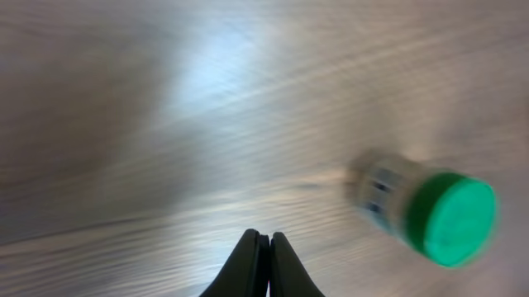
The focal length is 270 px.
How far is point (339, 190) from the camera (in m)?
0.251
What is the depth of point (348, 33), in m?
0.225
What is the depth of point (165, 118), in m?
0.193
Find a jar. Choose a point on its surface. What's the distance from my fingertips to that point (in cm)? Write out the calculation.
Where the fingertips would meet: pixel (263, 244), depth: about 9.5 cm
Jar: pixel (431, 205), depth: about 19.5 cm
Ahead = object depth - fingertip depth = 19.5 - 9.5 = 10.0 cm
Right of the fingertips: about 12.2 cm
Down from the fingertips: about 0.7 cm
Straight-line distance = sqrt(ahead^2 + right^2 + down^2) = sqrt(10.0^2 + 12.2^2 + 0.7^2) = 15.8 cm
